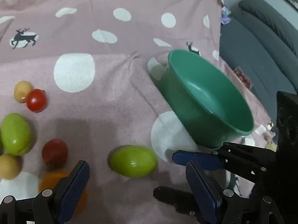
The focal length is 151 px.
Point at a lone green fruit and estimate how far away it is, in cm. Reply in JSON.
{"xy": [132, 160], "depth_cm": 14.9}
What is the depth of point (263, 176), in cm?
10.1
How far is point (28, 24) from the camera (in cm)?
24.7
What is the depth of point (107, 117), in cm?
19.9
